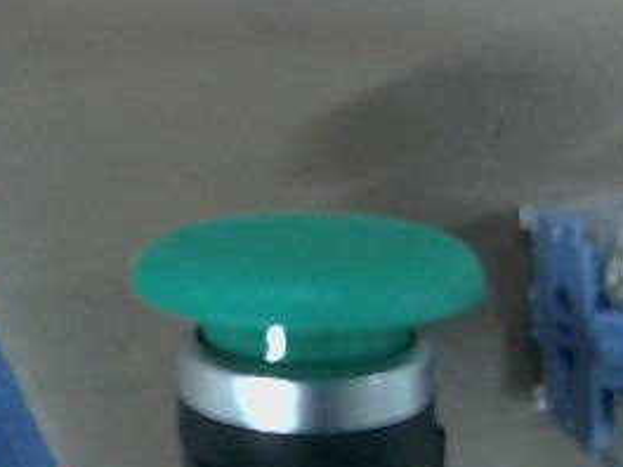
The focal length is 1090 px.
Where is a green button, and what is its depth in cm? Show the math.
Location: (284, 291)
Edges: (135, 292), (482, 292)
Span in the image = 482 - 135 = 347 px
True span ≈ 4.0 cm
Distance = focal length * true span / span in the image = 1090 * 4.0 / 347 = 12.6 cm
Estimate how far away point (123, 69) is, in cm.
15.4
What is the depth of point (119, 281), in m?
0.16
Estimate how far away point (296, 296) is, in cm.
11.7
